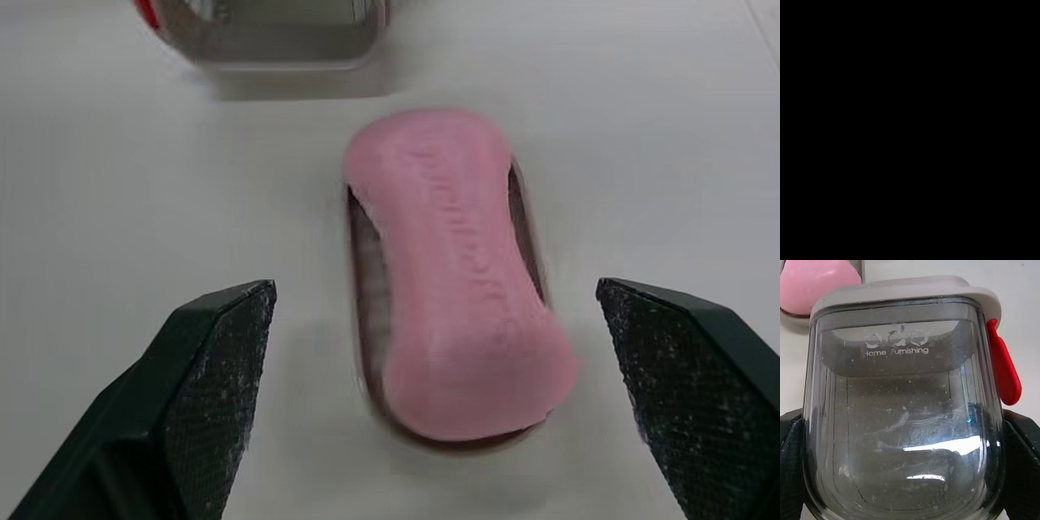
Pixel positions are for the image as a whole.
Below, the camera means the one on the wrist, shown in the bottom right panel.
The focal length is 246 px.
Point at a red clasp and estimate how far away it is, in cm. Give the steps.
Position in the image: (1004, 368)
Endpoints: (989, 320), (1014, 404)
Span in pixels = √((1014 - 989)² + (404 - 320)²) = 88 px
True span ≈ 3.3 cm
Distance = focal length × true span / span in pixels = 246 × 3.3 / 88 = 9.2 cm
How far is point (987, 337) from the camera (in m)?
0.088
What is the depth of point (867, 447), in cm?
7.7
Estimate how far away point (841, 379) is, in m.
0.086
